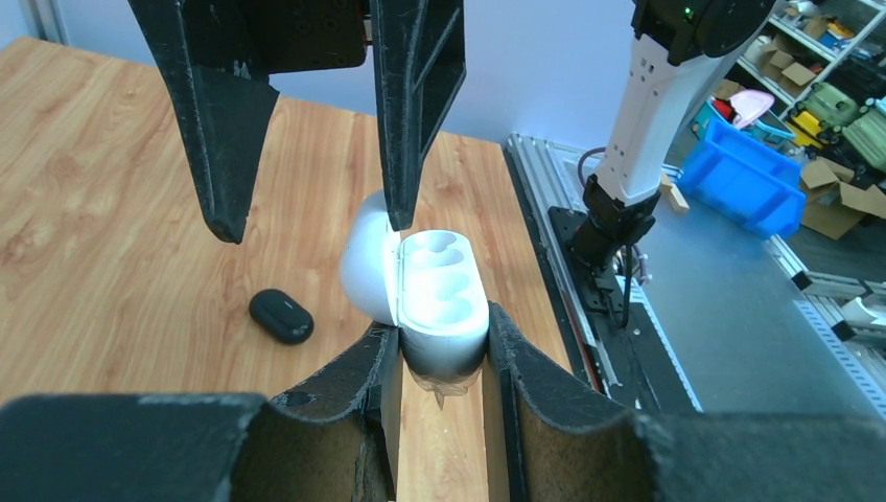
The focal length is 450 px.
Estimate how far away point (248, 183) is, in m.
0.143
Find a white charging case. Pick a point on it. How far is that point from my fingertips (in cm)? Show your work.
Where the fingertips would meet: at (446, 308), depth: about 14.9 cm
White charging case: at (411, 277), depth: about 12.1 cm
Forward = object depth - fingertip depth = 12.1 - 14.9 = -2.8 cm
Right of the fingertips: about -0.9 cm
Down from the fingertips: about -1.1 cm
Straight-line distance = sqrt(forward^2 + right^2 + down^2) = sqrt((-2.8)^2 + (-0.9)^2 + (-1.1)^2) = 3.1 cm
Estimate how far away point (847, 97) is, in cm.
344.1
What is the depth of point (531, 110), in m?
0.832
